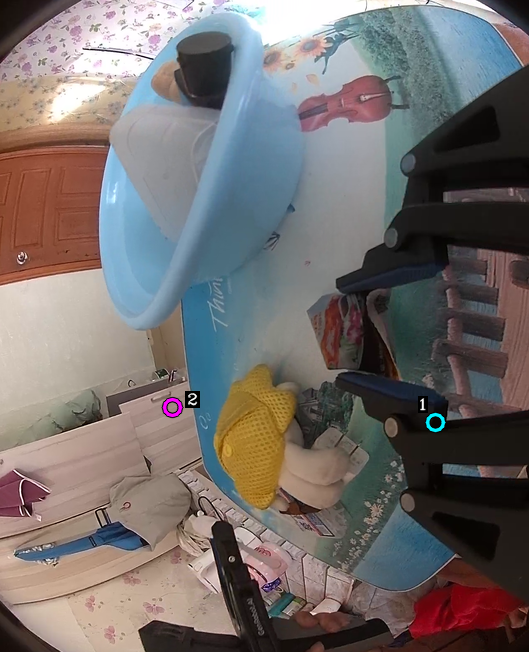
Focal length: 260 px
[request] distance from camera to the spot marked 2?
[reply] 1022 millimetres or so.
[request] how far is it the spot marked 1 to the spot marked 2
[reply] It comes to 1110 millimetres.
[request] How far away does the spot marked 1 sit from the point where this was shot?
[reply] Roughly 59 millimetres.
